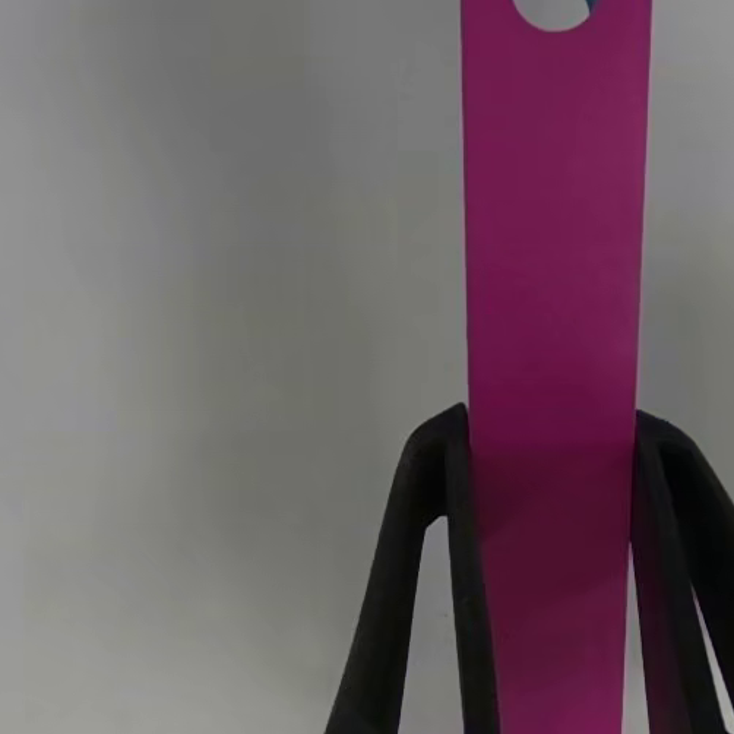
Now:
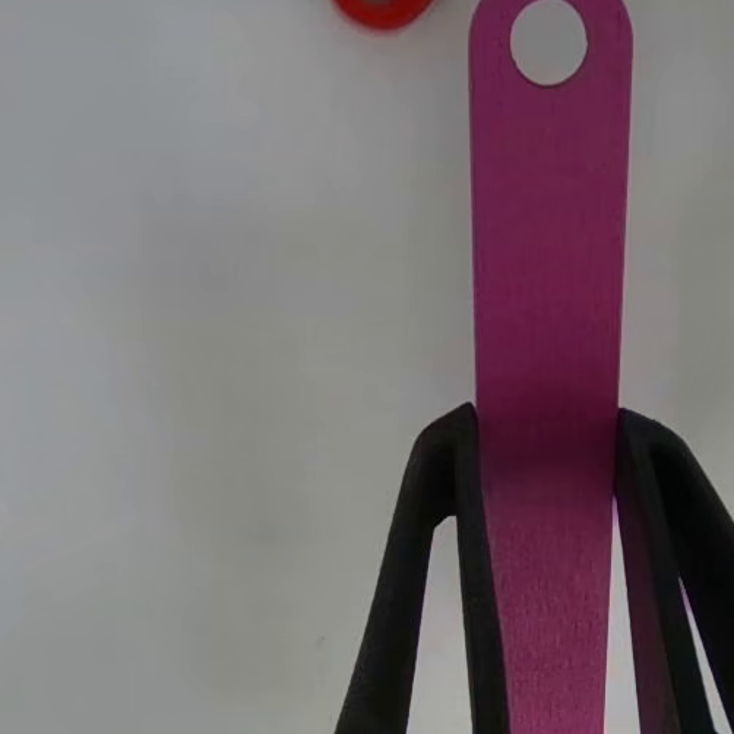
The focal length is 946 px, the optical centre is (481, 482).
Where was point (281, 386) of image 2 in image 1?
out of view
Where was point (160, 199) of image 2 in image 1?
out of view
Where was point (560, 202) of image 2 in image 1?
moved
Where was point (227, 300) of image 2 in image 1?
out of view
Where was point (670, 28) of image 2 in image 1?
out of view
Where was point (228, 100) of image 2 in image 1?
out of view
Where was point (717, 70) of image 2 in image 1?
out of view
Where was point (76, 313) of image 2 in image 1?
out of view
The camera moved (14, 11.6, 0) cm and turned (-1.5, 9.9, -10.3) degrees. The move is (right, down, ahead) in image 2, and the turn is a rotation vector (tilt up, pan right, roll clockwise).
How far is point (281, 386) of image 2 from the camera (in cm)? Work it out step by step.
Match in image 1: out of view, so can't triangulate
Depth by eye ~ 19.2 cm
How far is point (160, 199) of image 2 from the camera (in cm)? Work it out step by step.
Match in image 1: out of view, so can't triangulate
Depth by eye ~ 18.3 cm
